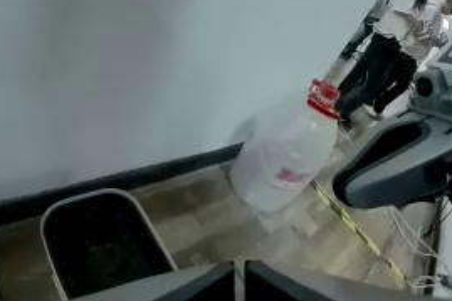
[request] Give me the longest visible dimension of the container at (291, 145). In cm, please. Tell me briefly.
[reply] I'd say 51.5 cm.
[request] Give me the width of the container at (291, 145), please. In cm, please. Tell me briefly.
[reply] Approximately 25.6 cm.
